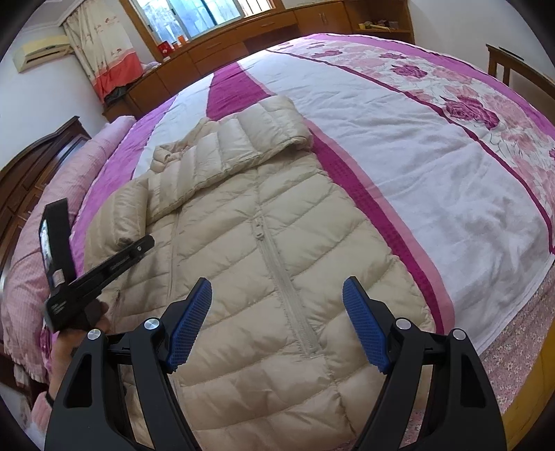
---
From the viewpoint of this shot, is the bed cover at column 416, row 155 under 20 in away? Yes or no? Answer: yes
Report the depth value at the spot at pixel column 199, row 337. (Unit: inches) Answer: ~6.5 in
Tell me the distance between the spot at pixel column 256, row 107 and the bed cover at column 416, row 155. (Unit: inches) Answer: ~10.3 in
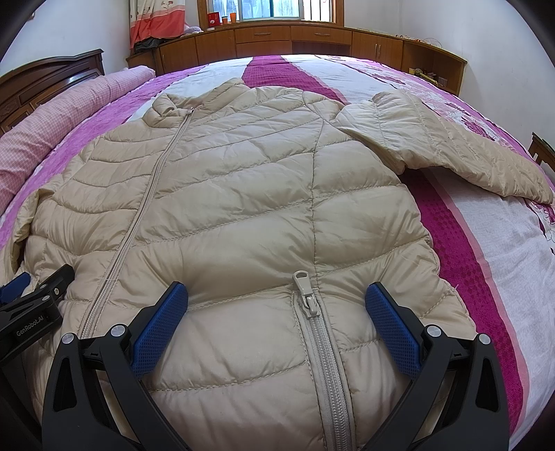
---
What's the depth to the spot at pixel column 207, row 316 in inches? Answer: ~3.6 in
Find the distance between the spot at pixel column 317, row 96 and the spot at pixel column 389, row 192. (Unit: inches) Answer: ~7.4 in
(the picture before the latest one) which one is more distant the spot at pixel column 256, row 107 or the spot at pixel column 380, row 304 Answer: the spot at pixel column 256, row 107
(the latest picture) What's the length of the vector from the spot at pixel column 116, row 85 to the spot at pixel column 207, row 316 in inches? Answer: ~51.5 in
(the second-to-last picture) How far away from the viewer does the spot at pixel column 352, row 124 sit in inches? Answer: ~11.2 in
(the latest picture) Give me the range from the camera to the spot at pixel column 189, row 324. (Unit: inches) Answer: ~3.5 in
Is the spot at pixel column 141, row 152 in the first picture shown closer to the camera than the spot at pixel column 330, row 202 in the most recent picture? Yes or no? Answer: no
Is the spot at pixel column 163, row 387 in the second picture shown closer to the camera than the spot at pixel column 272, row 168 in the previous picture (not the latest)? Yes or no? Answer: yes
